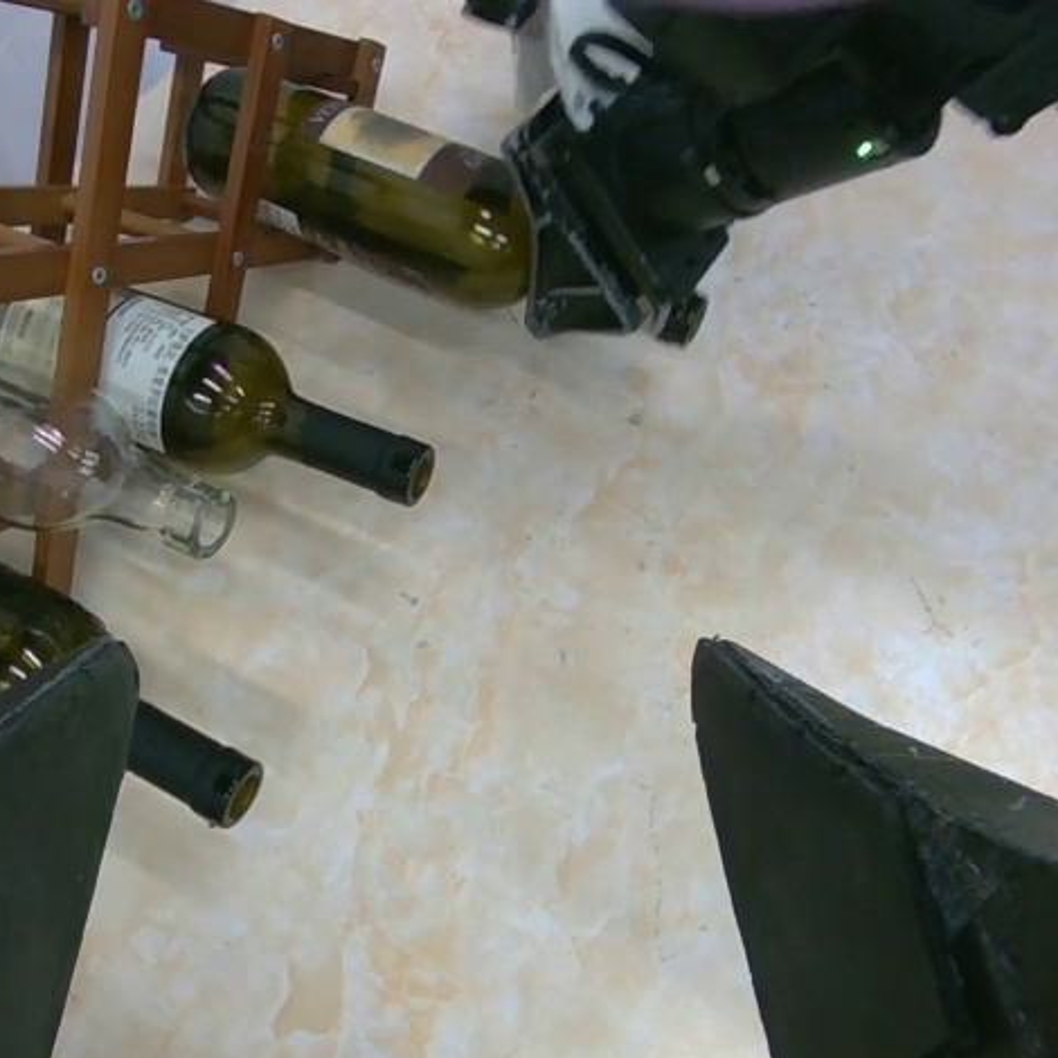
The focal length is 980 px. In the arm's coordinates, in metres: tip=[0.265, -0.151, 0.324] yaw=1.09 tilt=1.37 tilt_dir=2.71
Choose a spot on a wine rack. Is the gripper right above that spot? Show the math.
Wine rack: at (156, 235)
Where the gripper would land: (554, 921)
Offset right in the image ≈ -0.159 m
Offset up in the image ≈ 0.295 m
Image right, in the arm's axes = (cos(yaw), sin(yaw)) = (cos(1.09), sin(1.09)) = (0.462, 0.887)
Image up, in the arm's axes = (-sin(yaw), cos(yaw)) = (-0.887, 0.462)
Move = offset right * image right + offset up * image up = -0.159 * (0.462, 0.887) + 0.295 * (-0.887, 0.462) = (-0.335, -0.005) m
New position = tip + move = (0.265, -0.151) + (-0.335, -0.005) = (-0.070, -0.156) m
Length of the move = sqrt((-0.335)^2 + (-0.005)^2) = 0.335 m
Lined up (within 0.02 m)? 0.335 >= 0.02, so no
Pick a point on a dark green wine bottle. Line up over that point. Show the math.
Dark green wine bottle: at (388, 192)
Where the gripper would land: (554, 921)
Offset right in the image ≈ -0.050 m
Offset up in the image ≈ 0.321 m
Image right, in the arm's axes = (cos(yaw), sin(yaw)) = (cos(1.09), sin(1.09)) = (0.462, 0.887)
Image up, in the arm's axes = (-sin(yaw), cos(yaw)) = (-0.887, 0.462)
Move = offset right * image right + offset up * image up = -0.050 * (0.462, 0.887) + 0.321 * (-0.887, 0.462) = (-0.308, 0.104) m
New position = tip + move = (0.265, -0.151) + (-0.308, 0.104) = (-0.043, -0.047) m
Length of the move = sqrt((-0.308)^2 + 0.104^2) = 0.325 m
Already lined up (within 0.02 m)? 0.325 >= 0.02, so no
